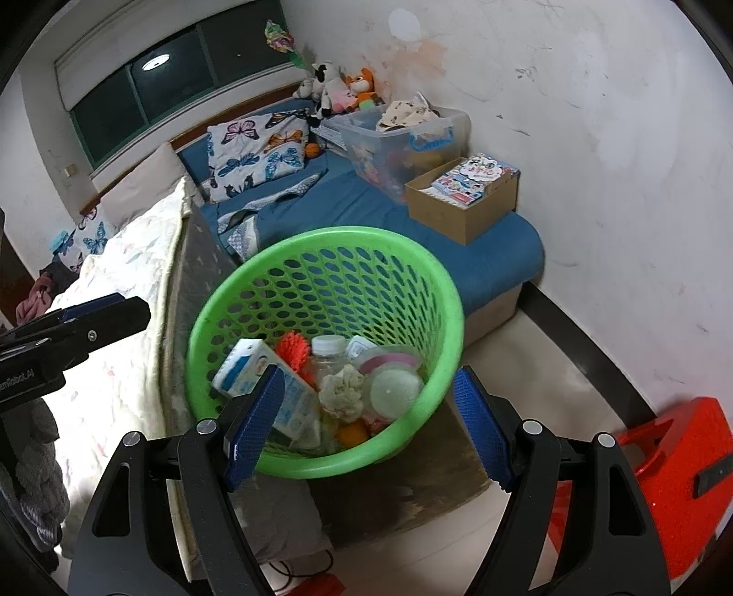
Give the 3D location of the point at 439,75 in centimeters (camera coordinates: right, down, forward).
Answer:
(23.1, -72.4, 70.1)

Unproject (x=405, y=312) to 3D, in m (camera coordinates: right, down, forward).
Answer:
(0.046, 0.021, 0.351)

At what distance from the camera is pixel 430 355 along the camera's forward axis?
0.986 feet

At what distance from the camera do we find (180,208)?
428 mm

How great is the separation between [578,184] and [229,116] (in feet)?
6.448

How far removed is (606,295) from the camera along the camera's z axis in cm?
54.4

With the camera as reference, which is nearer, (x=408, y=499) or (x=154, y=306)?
(x=154, y=306)

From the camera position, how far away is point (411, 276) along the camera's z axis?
0.978 ft

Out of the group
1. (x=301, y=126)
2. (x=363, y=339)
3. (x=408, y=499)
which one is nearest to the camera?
(x=408, y=499)

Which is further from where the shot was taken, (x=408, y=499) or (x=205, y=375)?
(x=408, y=499)

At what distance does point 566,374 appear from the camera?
71.7cm

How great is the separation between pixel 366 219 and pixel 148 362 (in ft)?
2.358

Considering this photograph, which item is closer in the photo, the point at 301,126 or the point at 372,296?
the point at 372,296

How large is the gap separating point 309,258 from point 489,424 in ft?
0.997

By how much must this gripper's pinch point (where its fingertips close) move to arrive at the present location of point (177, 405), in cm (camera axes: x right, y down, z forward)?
(-16.5, 5.7, 5.8)

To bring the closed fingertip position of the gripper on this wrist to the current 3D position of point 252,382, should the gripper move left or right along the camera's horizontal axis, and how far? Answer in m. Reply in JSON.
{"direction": "left", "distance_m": 0.111}

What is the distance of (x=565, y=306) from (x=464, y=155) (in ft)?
1.886

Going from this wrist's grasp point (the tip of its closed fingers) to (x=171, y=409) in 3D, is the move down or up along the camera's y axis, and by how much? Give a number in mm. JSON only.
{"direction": "down", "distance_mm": 58}

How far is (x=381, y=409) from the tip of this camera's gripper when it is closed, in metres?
0.183

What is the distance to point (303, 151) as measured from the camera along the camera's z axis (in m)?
1.356

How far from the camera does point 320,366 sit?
0.323m

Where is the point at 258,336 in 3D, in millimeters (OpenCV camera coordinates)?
(-146, 54, 351)

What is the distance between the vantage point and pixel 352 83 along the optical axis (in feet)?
3.436

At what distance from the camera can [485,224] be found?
2.236 ft

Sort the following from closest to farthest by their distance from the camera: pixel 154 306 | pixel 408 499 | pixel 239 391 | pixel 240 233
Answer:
1. pixel 239 391
2. pixel 154 306
3. pixel 408 499
4. pixel 240 233

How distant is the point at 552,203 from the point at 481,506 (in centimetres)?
75.3

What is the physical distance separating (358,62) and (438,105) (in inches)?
25.16
